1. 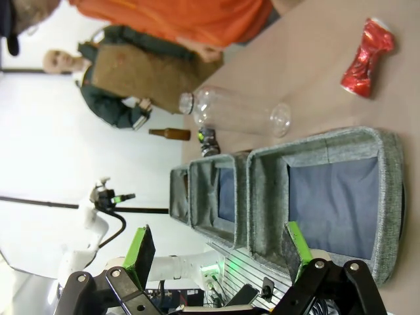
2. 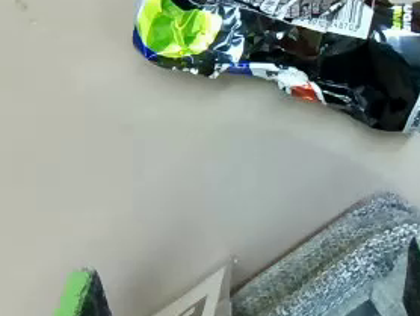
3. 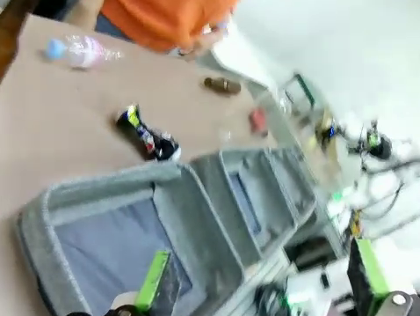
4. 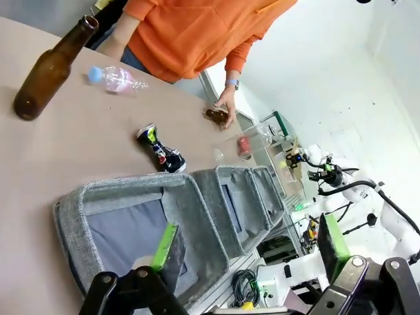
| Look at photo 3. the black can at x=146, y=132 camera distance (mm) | 537 |
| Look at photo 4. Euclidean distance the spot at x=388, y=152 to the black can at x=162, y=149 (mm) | 3595 |
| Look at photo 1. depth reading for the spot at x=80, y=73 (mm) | 1233 |
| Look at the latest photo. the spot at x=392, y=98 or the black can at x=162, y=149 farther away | spot at x=392, y=98 |
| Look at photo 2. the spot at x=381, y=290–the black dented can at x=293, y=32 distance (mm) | 111 |
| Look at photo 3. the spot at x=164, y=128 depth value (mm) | 669 |
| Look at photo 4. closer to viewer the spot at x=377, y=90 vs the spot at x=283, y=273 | spot at x=283, y=273 |
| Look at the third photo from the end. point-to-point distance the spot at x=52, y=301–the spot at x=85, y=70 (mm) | 117 |
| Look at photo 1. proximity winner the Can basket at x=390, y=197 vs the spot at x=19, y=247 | Can basket at x=390, y=197 |
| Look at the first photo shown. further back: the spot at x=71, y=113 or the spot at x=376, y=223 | spot at x=71, y=113 |
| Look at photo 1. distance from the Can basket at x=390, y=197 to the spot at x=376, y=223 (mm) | 75 |
